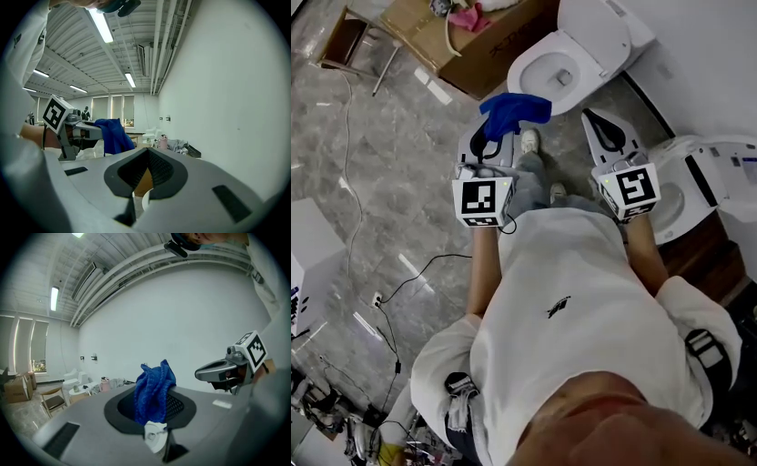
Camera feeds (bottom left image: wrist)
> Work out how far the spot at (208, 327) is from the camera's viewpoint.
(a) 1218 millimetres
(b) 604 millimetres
(b) 604 millimetres
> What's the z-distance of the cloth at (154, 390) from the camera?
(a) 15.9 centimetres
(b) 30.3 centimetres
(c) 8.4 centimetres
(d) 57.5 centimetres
(c) 8.4 centimetres
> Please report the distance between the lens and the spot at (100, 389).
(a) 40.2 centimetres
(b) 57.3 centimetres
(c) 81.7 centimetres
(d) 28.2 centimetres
(b) 57.3 centimetres
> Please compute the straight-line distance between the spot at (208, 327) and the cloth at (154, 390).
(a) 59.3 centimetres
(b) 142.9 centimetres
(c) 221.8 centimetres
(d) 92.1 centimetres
(d) 92.1 centimetres
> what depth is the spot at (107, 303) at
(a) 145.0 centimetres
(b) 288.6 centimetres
(a) 145.0 centimetres
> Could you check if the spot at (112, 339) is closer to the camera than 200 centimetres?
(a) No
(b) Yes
(b) Yes
